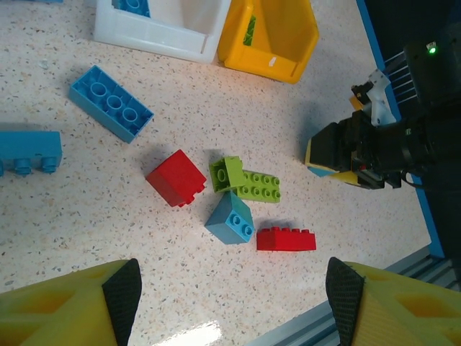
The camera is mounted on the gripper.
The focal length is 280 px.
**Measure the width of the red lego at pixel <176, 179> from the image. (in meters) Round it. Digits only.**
0.04

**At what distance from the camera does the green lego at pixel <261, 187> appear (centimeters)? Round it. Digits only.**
33

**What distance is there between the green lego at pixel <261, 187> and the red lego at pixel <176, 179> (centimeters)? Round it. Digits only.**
12

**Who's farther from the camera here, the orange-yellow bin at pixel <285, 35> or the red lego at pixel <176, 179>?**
orange-yellow bin

